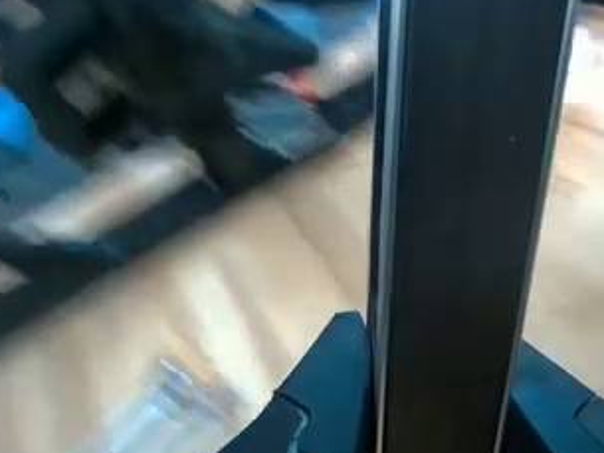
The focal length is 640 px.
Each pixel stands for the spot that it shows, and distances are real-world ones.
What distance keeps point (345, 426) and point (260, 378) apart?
0.340 meters

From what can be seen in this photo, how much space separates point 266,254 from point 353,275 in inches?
3.24

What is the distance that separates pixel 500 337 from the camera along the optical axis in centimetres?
6.6

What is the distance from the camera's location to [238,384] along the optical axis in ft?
1.317

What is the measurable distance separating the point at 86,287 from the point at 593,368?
398mm

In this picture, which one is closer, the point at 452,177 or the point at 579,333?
the point at 452,177

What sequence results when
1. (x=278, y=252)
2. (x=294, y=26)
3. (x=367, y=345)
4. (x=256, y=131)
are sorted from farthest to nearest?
(x=256, y=131), (x=278, y=252), (x=294, y=26), (x=367, y=345)

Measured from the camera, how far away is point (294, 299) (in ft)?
1.431

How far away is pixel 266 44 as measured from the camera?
25.1 cm

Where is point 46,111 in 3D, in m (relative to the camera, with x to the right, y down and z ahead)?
(-0.094, -0.043, 0.253)

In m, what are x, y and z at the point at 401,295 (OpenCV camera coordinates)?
(0.010, 0.007, 0.065)

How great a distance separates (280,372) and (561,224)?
0.196 metres

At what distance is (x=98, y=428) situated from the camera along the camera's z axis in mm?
424

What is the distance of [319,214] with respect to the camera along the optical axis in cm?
49.4

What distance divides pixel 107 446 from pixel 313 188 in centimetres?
23.9

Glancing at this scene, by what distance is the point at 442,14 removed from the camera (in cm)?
5.3

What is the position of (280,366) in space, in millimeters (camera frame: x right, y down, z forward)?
(-12, 86, 398)

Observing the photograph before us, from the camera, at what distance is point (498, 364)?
2.65 inches

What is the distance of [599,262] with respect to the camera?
1.159ft

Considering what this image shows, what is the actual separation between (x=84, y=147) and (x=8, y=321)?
0.328 m

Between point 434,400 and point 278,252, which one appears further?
point 278,252

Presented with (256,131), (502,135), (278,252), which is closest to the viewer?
(502,135)

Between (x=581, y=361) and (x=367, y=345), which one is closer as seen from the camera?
(x=367, y=345)
